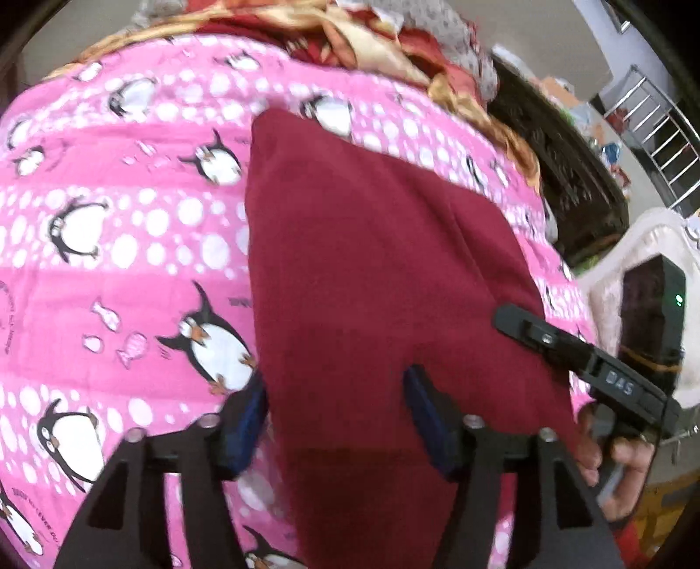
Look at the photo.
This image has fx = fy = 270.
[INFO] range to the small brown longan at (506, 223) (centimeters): can't see any small brown longan
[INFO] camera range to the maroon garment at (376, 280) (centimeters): 11.6
